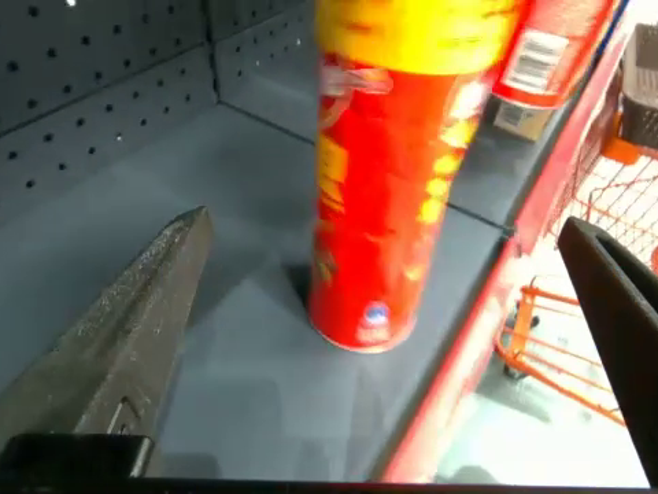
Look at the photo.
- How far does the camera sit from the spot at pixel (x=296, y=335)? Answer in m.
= 0.268
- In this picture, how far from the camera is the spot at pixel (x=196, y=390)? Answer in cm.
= 24.1
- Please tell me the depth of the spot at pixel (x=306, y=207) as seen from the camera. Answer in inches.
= 13.6
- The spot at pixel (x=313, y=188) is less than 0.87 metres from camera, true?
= yes
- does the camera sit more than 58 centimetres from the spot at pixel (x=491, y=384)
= yes
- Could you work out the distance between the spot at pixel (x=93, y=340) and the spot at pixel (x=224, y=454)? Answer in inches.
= 6.4
